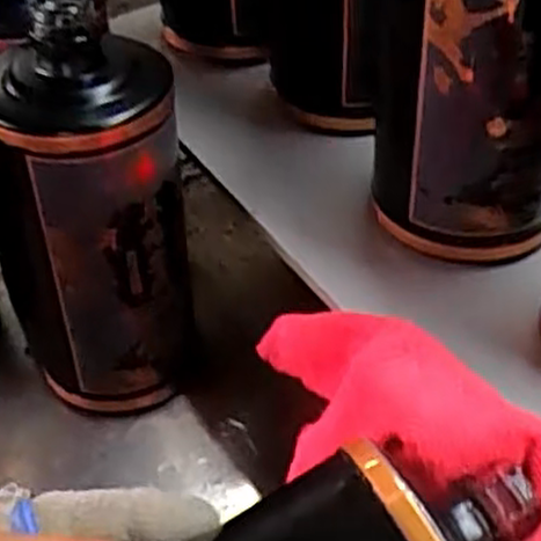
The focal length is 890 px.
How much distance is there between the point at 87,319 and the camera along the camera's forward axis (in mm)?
411

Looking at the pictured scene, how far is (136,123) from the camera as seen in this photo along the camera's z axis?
0.370 metres

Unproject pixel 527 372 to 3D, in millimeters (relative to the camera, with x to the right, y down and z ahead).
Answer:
(93, 37, 318)

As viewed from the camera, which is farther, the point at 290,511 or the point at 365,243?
the point at 365,243

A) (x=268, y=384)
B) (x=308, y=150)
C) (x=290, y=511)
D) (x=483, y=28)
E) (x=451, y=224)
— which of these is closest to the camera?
(x=290, y=511)

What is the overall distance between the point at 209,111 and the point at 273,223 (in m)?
0.098

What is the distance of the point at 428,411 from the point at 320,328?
0.276 ft

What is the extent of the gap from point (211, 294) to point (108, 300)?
0.129m

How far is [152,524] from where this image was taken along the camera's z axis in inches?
10.45

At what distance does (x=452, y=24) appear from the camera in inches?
11.60

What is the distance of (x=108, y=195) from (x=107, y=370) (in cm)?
9.9

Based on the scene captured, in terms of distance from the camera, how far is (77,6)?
0.368 metres

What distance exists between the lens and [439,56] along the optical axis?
0.304 metres

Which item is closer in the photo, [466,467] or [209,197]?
[466,467]

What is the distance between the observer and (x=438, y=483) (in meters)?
0.266

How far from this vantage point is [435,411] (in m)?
0.275

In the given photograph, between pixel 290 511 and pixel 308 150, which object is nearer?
pixel 290 511

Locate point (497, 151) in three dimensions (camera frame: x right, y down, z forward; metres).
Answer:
(0.082, -0.043, 0.322)

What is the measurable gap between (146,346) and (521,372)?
193mm

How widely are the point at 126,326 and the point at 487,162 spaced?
7.37 inches

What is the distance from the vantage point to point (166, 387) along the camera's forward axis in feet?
1.492

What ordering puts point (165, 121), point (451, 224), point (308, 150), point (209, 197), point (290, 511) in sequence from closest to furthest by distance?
point (290, 511), point (451, 224), point (165, 121), point (308, 150), point (209, 197)

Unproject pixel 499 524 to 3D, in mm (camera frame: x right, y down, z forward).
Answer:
(67, 74, 254)
